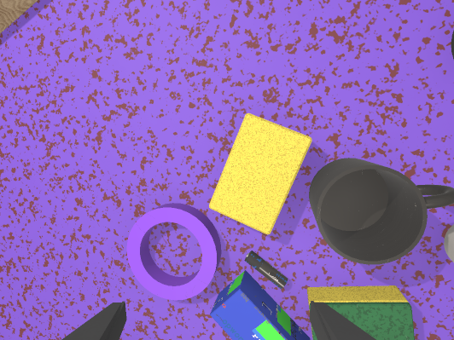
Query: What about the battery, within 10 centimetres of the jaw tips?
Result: No
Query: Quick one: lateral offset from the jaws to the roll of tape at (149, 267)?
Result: That's 8.1 centimetres left.
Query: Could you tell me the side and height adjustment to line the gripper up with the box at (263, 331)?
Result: Adjust 4.7 centimetres right and 16.1 centimetres down.
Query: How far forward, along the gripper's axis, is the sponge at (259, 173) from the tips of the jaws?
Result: The sponge at (259, 173) is 19.6 centimetres ahead.
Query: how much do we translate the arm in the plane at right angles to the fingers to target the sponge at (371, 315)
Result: Move 14.8 centimetres right and 13.3 centimetres down to align with the sponge at (371, 315).
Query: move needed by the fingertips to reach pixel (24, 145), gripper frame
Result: 25.9 centimetres left, 0.3 centimetres up and 30.7 centimetres forward in the hand's frame.
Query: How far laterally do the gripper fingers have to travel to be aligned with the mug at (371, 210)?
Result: Just about 16.0 centimetres right.
